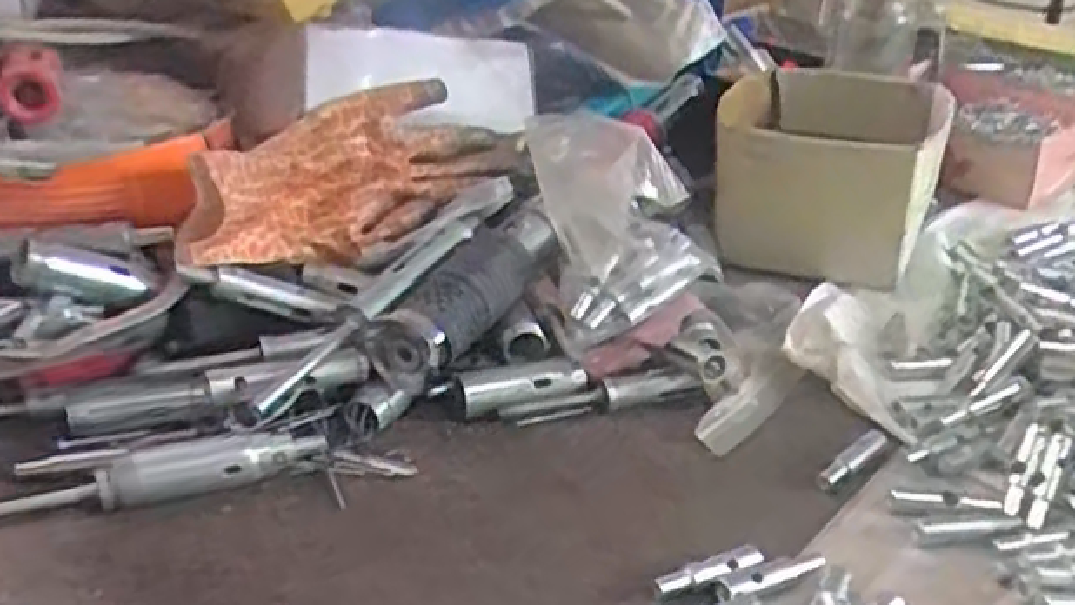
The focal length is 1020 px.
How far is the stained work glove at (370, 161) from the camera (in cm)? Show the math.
Endpoints: (183, 264), (515, 135)
Physical span ≈ 20.5 cm
Apparent span = sqrt((515 - 183)^2 + (264 - 135)^2) = 356 px
Distance from the camera = focal length * physical span / apparent span = 1020 * 20.5 / 356 = 58.7 cm
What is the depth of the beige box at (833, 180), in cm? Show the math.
Endpoints: (714, 177), (939, 175)
Physical span ≈ 16.0 cm
Apparent span = sqrt((939 - 714)^2 + (177 - 175)^2) = 225 px
Distance from the camera = focal length * physical span / apparent span = 1020 * 16.0 / 225 = 72.5 cm
